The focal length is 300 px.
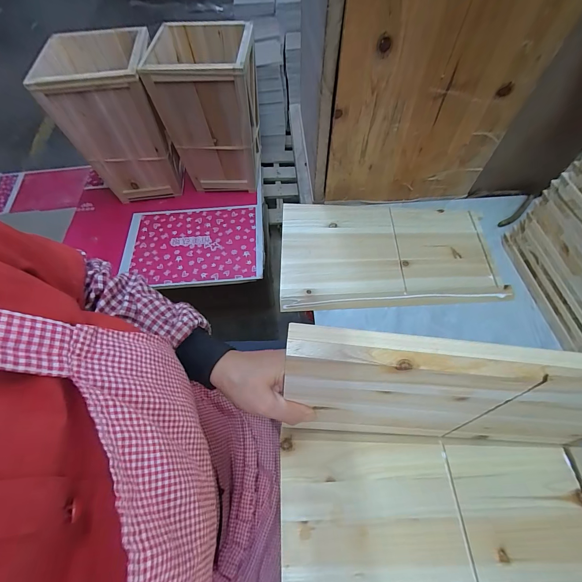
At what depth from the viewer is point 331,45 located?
38.0 centimetres

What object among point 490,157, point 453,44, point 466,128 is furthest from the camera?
point 490,157

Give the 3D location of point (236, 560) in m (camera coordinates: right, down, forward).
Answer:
(-0.072, 0.362, 0.402)

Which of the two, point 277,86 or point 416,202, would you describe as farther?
point 277,86

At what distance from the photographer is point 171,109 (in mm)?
772

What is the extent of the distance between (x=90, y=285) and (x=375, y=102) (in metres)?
0.450

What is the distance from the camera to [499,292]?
1.594 feet

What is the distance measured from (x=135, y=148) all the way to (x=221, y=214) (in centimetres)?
29.6

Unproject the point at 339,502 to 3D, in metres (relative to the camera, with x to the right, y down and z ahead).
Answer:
(0.056, 0.244, 0.345)

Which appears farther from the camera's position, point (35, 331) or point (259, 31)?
point (259, 31)

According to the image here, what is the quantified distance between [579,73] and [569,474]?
1.732ft

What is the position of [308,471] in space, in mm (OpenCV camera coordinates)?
(22, 218, 362)

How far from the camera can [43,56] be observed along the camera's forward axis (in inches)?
29.50

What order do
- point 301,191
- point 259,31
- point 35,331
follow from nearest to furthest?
point 35,331
point 301,191
point 259,31

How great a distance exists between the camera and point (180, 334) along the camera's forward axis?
30.5 cm

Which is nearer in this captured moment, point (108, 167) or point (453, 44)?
point (453, 44)

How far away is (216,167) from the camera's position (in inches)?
36.96

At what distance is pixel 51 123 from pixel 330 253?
8.297 feet

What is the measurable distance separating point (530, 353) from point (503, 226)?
432 millimetres

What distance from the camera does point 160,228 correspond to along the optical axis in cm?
96.0

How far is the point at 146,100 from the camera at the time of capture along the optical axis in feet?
2.452

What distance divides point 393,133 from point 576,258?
1.057ft

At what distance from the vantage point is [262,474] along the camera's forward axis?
1.505ft
